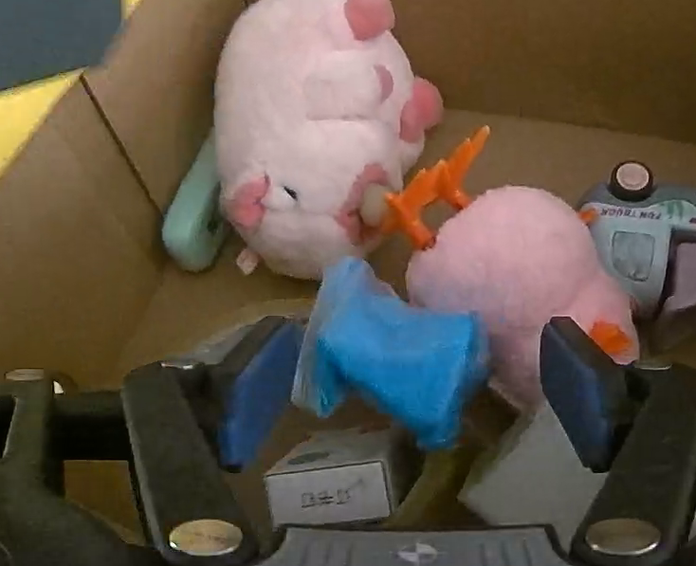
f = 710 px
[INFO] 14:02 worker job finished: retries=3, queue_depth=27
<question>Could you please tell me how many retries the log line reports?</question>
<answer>The log line reports 3 retries.</answer>
<question>the depth at the point at (432,191) in mm? Digits only.</question>
<answer>203</answer>
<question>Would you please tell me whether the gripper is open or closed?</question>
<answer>The gripper is open, with a clear gap between its two jaws.</answer>
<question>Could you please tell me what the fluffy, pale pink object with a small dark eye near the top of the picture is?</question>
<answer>It is a plush toy animal that looks like a pig.</answer>
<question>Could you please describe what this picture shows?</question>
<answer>A gripper with blue pads reaches into a cardboard box holding pink plush toys, a toy vehicle, a bright blue item and a few other objects.</answer>
